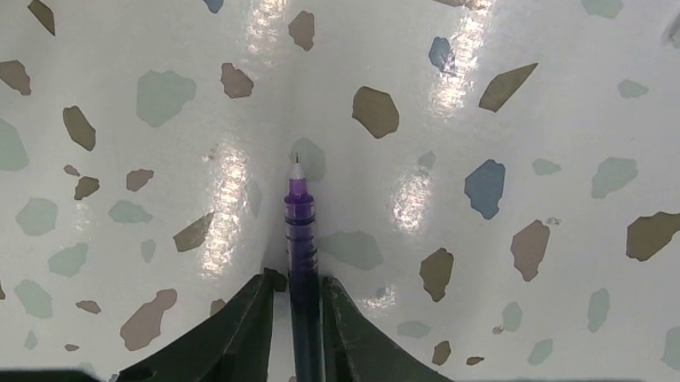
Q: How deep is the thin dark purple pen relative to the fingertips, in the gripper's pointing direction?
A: 12mm
